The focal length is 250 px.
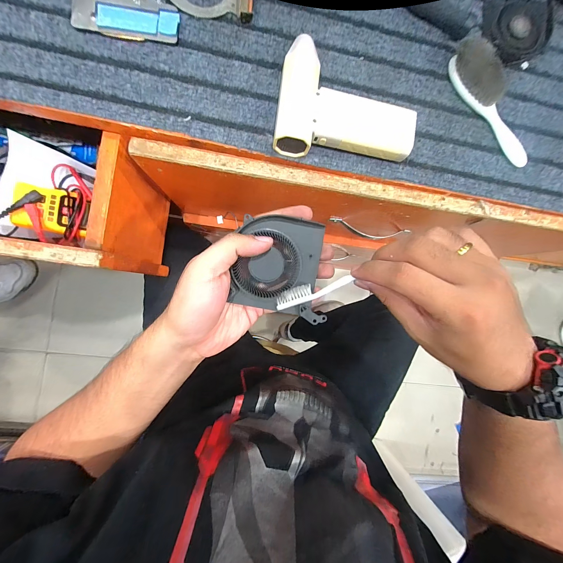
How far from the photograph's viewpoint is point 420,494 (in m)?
0.78

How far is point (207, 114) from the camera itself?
253mm

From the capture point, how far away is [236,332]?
8.93 inches

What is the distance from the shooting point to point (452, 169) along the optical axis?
0.28 meters

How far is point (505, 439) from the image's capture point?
206mm

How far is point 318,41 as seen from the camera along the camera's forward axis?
0.881 feet

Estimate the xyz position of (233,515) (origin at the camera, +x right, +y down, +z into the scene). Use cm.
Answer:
(-3.7, 17.9, 19.1)

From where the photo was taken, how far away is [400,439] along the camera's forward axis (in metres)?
1.05

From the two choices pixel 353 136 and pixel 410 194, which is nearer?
pixel 353 136

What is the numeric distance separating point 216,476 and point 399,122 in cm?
36.4

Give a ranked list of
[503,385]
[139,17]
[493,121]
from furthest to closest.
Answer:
[493,121] → [139,17] → [503,385]

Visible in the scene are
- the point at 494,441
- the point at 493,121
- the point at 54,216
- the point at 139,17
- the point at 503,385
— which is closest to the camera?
the point at 503,385

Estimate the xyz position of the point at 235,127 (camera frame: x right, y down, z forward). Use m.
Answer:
(-0.047, -0.159, 0.256)

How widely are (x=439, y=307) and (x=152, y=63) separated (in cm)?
33.9

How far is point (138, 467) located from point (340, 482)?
0.603 feet

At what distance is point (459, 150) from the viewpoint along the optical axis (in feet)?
0.94

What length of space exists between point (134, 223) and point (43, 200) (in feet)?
0.36

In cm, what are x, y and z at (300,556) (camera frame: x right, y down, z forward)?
(1.3, 19.5, 17.6)

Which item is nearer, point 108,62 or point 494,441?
point 494,441

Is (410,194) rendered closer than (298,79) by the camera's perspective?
No

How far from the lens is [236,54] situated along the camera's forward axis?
0.26 m

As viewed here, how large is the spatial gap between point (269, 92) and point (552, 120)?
1.134ft

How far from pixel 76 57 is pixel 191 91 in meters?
0.11
